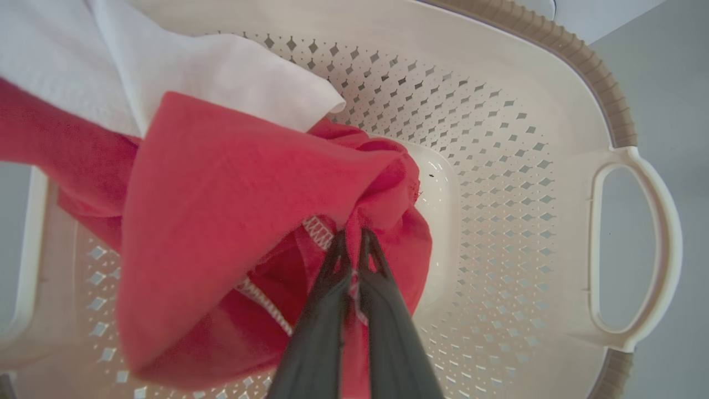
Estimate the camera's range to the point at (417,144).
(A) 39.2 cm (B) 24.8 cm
B
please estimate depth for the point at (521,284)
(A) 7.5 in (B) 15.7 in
A
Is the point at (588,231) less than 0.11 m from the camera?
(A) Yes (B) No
B
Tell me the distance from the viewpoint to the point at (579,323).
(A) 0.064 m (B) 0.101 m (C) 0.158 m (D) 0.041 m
C
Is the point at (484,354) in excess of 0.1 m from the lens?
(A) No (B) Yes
B
